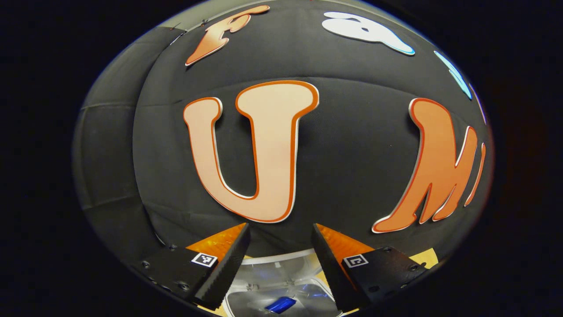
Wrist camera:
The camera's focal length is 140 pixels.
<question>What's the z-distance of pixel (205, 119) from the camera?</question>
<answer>29.1 centimetres</answer>
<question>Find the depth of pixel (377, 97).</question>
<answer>17.7 centimetres</answer>
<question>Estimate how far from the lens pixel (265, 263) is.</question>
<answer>11.4 centimetres</answer>
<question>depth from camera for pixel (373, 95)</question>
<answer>17.8 centimetres</answer>
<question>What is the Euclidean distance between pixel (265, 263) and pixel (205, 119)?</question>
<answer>34.1 centimetres</answer>
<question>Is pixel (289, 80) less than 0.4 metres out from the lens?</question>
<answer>yes</answer>
